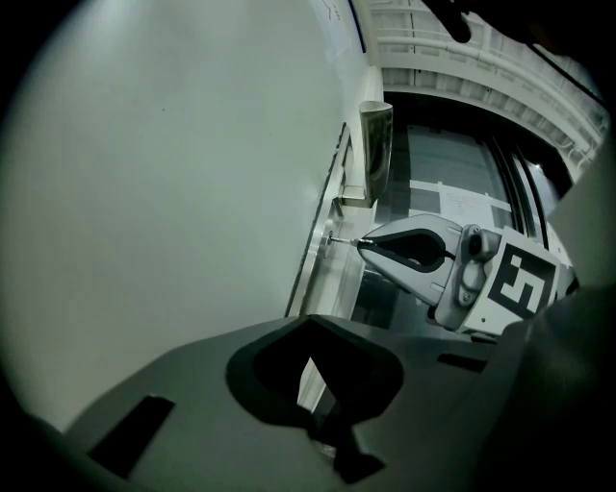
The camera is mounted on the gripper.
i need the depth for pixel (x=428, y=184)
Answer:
584mm.
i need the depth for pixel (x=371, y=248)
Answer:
150mm.
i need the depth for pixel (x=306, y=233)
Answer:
158mm.
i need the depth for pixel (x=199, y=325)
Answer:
63mm.
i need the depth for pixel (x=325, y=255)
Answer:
186mm.
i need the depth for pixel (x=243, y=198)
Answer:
77mm.
